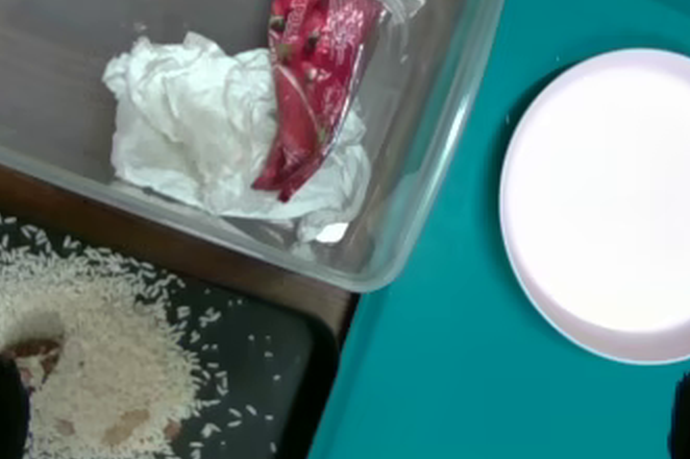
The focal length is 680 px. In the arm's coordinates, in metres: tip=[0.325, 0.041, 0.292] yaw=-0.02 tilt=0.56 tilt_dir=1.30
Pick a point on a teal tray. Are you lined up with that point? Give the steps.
Teal tray: at (490, 430)
Where the gripper would land: (271, 266)
Error right in the picture: about 0.133 m
Error up in the picture: about -0.101 m
Picture right, in the arm's axes = (cos(yaw), sin(yaw)) = (cos(-0.02), sin(-0.02)) = (1.000, -0.020)
Picture up, in the arm's axes = (-sin(yaw), cos(yaw)) = (0.020, 1.000)
Move = error right * picture right + error up * picture up = 0.133 * (1.000, -0.020) + (-0.101) * (0.020, 1.000) = (0.131, -0.104) m
Target = tip + move = (0.325, 0.041) + (0.131, -0.104) = (0.456, -0.063) m
Length of the move = sqrt(0.131^2 + (-0.104)^2) = 0.167 m
Lined up (within 0.02 m)? 0.167 >= 0.02, so no
